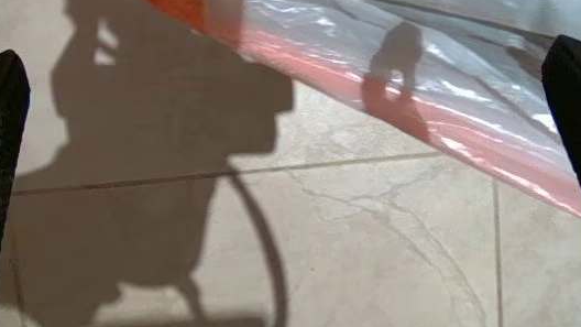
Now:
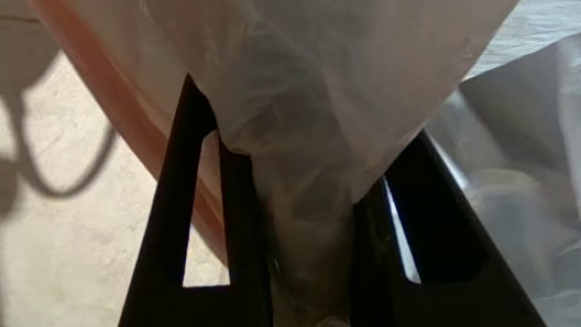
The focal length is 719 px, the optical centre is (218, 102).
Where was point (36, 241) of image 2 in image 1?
out of view
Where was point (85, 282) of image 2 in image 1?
out of view
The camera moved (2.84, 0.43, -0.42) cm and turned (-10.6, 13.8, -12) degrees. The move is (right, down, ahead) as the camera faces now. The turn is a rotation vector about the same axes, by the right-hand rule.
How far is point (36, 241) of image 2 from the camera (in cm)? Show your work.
Match in image 1: out of view, so can't triangulate
Estimated depth ≈ 49.8 cm
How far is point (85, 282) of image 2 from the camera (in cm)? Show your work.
Match in image 1: out of view, so can't triangulate
Estimated depth ≈ 51.5 cm
